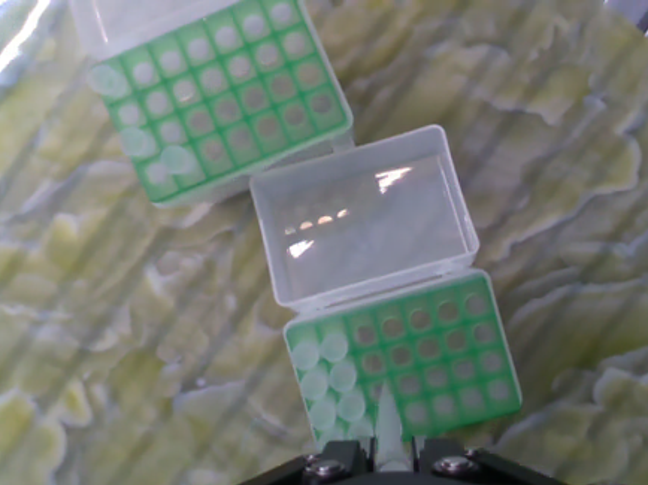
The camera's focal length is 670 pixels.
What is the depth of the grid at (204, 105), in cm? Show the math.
Actual size: about 12.0 cm
Edge pixels: (123, 141), (323, 53)
Size in the image = sqrt((323 - 123)^2 + (141 - 53)^2) = 219 px
Depth = focal length * actual size / size in the image = 670 * 12.0 / 219 = 36.7 cm
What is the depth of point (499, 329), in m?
0.39
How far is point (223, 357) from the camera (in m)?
0.52
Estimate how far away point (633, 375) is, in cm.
53.2
